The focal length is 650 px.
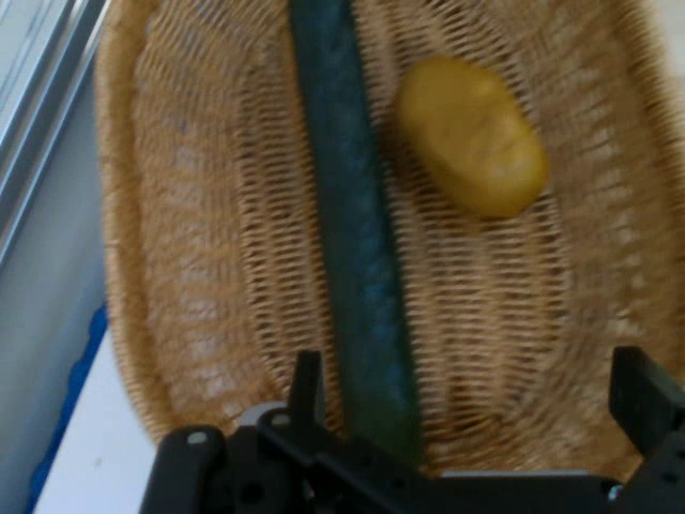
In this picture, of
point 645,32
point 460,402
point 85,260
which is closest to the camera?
point 645,32

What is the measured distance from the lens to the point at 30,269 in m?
0.51

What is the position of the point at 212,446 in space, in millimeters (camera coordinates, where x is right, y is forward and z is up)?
(-24, 121, -35)

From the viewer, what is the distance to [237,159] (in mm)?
363

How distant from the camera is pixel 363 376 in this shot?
0.30m

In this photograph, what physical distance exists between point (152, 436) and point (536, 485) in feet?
0.68

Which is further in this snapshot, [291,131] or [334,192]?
[291,131]

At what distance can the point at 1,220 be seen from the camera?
0.46m

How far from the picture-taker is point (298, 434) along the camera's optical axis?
0.12 metres

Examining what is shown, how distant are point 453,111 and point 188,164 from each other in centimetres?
14.4

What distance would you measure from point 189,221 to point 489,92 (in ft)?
0.54

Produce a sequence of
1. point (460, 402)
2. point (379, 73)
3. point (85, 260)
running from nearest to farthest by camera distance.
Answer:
point (460, 402), point (379, 73), point (85, 260)

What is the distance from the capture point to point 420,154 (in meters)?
0.31

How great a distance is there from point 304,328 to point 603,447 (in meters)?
0.15

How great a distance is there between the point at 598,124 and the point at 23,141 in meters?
0.37

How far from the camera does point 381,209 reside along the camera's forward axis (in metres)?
0.31

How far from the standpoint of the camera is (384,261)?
1.004ft

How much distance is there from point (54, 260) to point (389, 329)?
1.128 ft

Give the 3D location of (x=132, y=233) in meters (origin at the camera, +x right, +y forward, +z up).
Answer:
(-0.099, 0.306, 0.011)

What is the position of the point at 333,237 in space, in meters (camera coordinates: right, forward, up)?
(-0.005, 0.311, 0.009)

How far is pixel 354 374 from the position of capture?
0.30 metres

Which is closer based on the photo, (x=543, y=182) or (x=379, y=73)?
(x=543, y=182)
